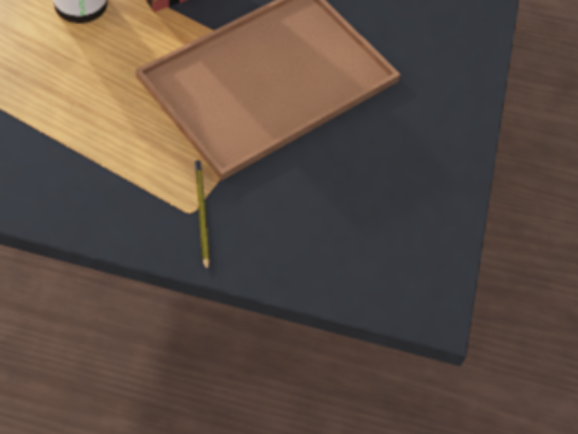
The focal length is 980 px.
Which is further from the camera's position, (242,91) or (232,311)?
(232,311)

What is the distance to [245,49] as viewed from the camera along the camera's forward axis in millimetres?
1213

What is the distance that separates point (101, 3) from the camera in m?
1.212

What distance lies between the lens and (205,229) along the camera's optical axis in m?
1.067

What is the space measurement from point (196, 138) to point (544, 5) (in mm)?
1331

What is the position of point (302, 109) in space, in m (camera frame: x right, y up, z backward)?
(0.016, 0.129, -1.170)

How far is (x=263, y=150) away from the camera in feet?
3.680

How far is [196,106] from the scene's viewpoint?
1160 mm

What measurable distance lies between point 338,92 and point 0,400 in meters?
0.823

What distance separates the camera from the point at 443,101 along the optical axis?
1199 mm

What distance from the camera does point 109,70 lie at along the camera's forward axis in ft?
3.876

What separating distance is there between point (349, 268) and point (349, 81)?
0.259m

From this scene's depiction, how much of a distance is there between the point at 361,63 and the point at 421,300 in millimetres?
327

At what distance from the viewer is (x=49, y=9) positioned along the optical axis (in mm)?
1226

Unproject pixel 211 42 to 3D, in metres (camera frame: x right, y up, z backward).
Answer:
(-0.096, 0.218, -1.215)

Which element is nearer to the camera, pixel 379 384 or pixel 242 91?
pixel 242 91
